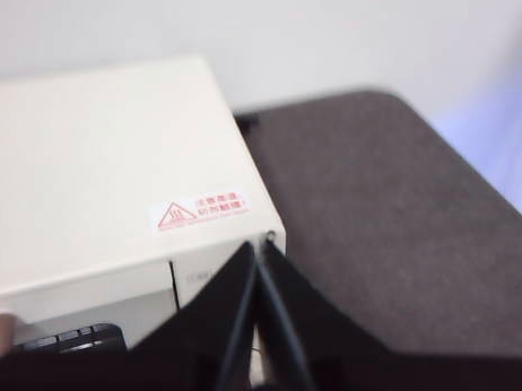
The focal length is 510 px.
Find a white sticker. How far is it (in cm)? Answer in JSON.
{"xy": [177, 213], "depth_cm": 28.4}
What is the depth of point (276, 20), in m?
0.659
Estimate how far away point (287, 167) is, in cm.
62.7
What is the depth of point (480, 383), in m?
0.055
